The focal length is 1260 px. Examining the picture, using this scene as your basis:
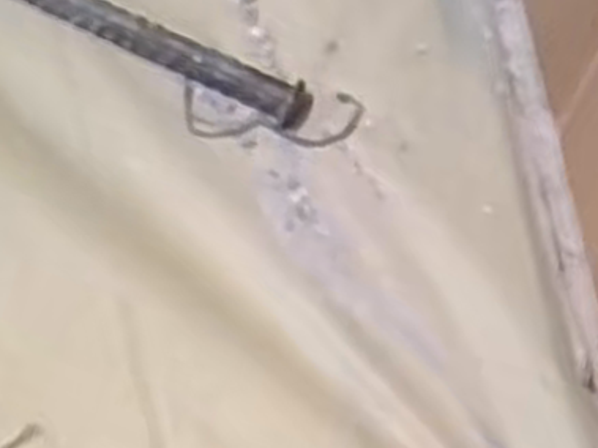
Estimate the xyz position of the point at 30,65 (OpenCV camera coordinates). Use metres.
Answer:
(-0.126, -0.074, 0.580)

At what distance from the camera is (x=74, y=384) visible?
530 mm

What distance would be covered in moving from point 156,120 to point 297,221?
3.16 inches

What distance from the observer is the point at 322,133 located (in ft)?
1.928

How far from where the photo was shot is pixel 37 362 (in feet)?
1.751

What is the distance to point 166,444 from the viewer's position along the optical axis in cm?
51.9

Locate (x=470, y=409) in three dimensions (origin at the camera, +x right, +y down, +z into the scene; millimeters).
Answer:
(69, 75, 535)

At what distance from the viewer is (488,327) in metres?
0.549

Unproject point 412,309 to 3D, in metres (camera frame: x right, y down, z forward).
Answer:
(0.048, 0.036, 0.553)

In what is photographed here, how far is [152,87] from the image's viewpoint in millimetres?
586

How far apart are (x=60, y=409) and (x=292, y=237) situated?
0.127 m

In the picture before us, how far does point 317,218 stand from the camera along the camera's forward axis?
57.1 cm

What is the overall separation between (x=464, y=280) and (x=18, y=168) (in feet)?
0.666

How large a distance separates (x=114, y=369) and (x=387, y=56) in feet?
0.652

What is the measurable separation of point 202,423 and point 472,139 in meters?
0.177

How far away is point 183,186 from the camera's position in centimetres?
56.9

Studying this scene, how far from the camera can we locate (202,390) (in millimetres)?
530

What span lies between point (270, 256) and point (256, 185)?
3.5 centimetres
